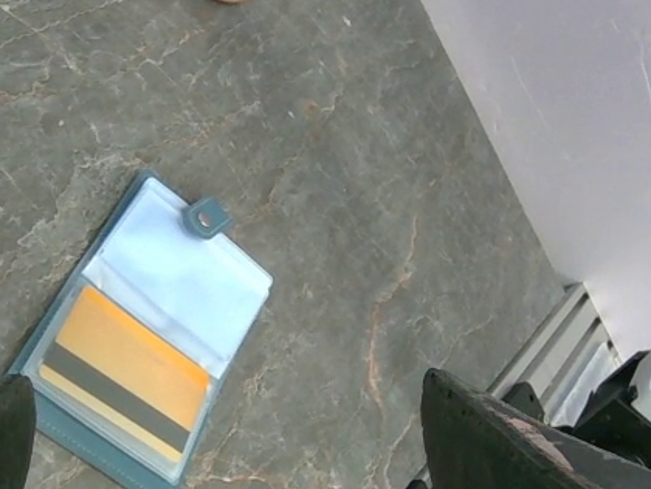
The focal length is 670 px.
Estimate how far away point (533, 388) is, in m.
0.598
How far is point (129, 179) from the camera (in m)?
0.381
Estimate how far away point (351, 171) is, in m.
0.515
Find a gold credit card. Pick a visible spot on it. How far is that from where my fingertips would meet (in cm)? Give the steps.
Where the fingertips would meet: at (224, 388), depth ~ 14.9 cm
Gold credit card: at (110, 365), depth ~ 32.8 cm
Forward = object depth - fingertip depth = 32.8 - 14.9 = 17.9 cm
Right of the fingertips ~ -5.8 cm
Down from the fingertips ~ 1.1 cm
Straight-line distance = sqrt(forward**2 + right**2 + down**2) = sqrt(17.9**2 + (-5.8)**2 + 1.1**2) = 18.8 cm
